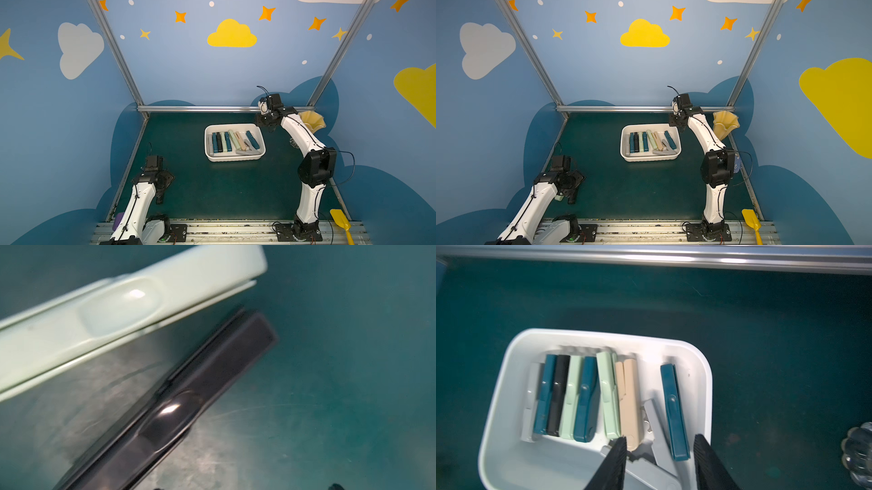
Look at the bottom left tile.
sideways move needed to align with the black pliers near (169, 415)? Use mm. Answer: left by 37
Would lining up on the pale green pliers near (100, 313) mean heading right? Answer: No
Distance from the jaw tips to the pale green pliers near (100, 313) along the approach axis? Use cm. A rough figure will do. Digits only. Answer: 3
